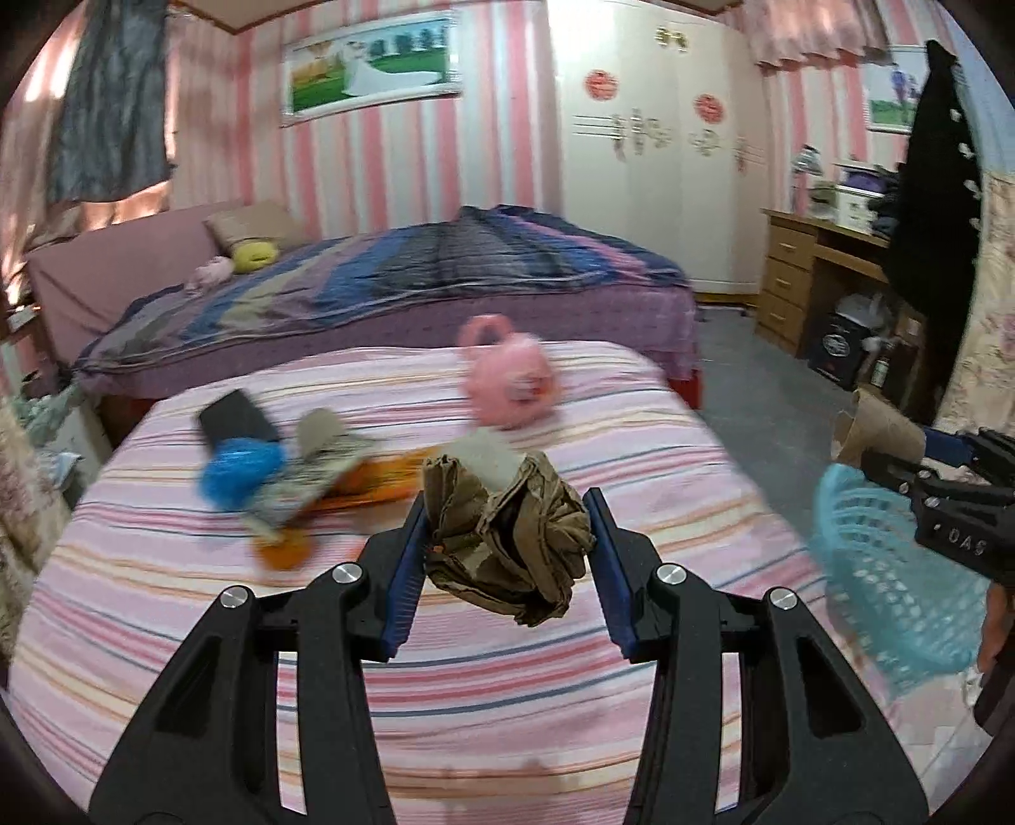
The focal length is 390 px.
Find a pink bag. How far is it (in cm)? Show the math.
Position in the image: (512, 388)
Edges: (487, 315), (525, 424)
Apparent size = √((525 - 487)² + (424 - 315)²) = 115 px
Physical size ≈ 10.3 cm
Distance from the camera = focal length · physical size / apparent size = 390 · 10.3 / 115 = 34.9 cm
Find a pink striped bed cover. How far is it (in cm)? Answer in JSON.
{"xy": [498, 723], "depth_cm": 14.2}
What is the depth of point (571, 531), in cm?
9.4
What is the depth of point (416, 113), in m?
2.103
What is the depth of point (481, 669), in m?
0.169
